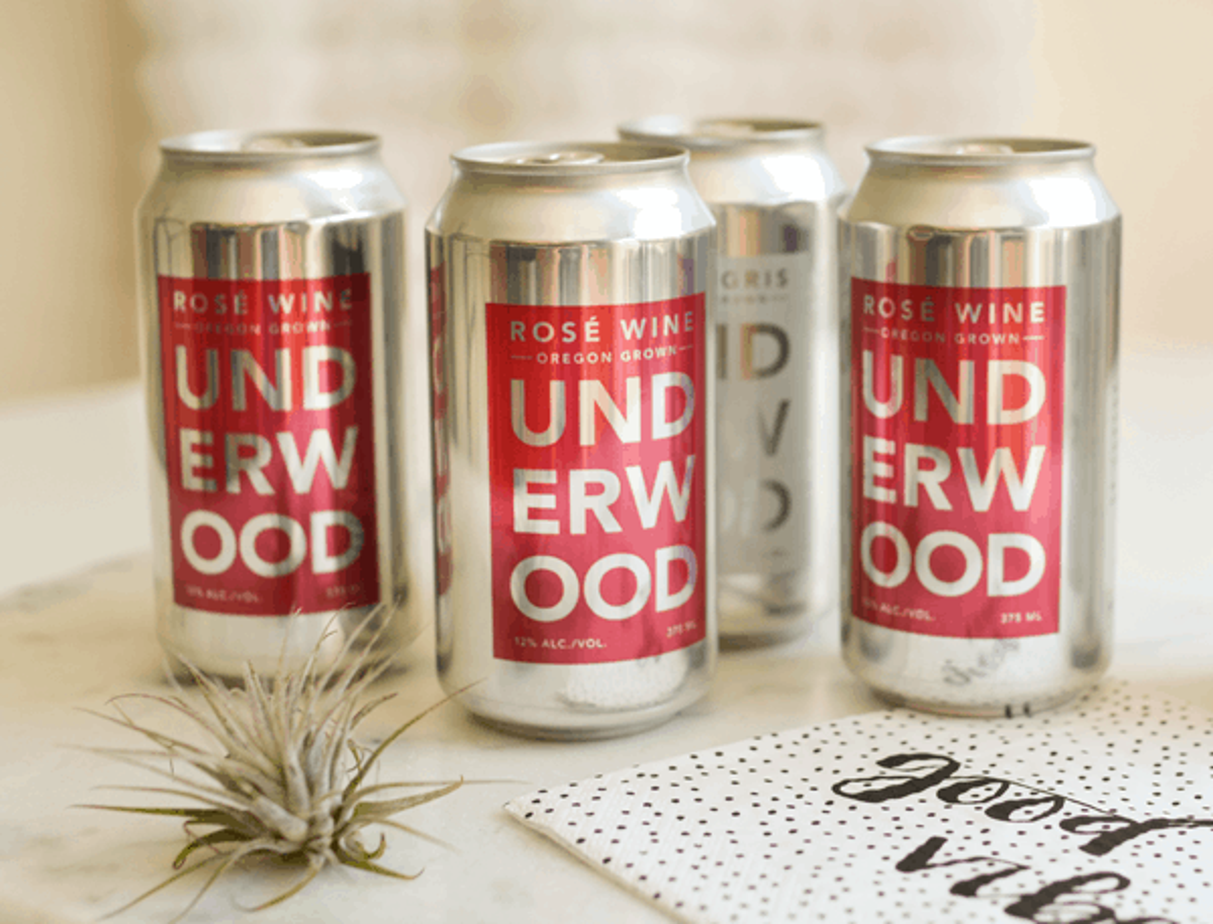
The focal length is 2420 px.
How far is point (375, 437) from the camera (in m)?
0.587
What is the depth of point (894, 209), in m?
0.543
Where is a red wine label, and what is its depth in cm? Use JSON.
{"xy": [599, 478], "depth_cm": 53.7}
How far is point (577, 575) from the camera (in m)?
0.541
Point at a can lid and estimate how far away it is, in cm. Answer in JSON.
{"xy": [569, 158], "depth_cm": 56.1}
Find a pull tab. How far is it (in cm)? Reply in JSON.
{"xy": [561, 158], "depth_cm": 56.2}
